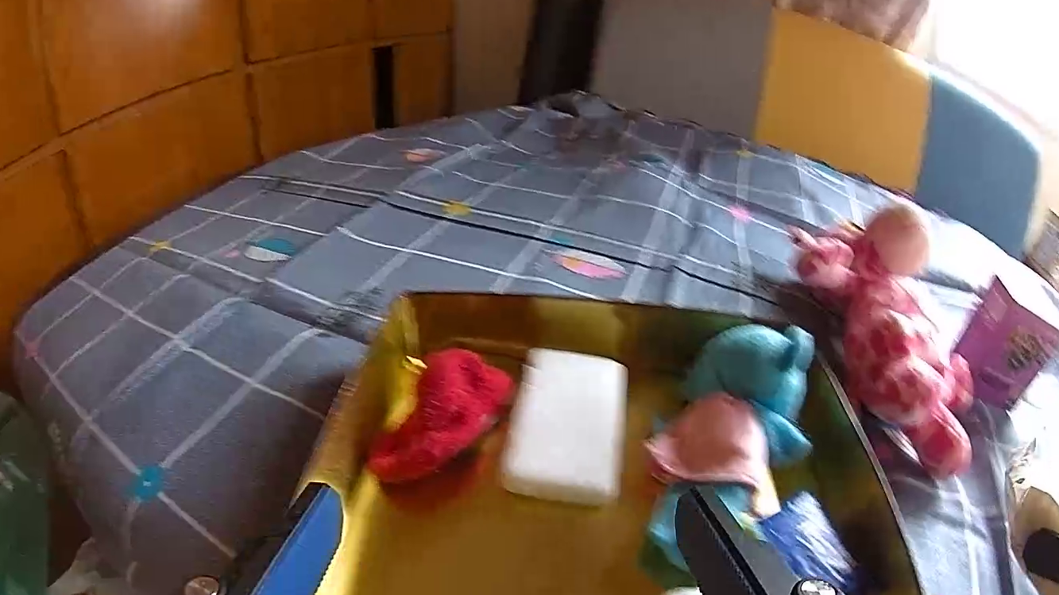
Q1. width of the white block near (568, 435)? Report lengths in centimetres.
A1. roughly 6.2 cm

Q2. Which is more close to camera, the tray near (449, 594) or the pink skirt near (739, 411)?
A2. That's the tray.

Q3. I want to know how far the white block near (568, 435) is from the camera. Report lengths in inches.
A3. It's roughly 9.9 in from the lens.

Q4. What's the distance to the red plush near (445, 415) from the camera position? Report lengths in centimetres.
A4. I'd say 24.8 cm.

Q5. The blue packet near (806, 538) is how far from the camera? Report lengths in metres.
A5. 0.189 m or so.

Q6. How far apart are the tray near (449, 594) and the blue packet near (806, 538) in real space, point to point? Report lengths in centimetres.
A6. Around 17.1 cm.

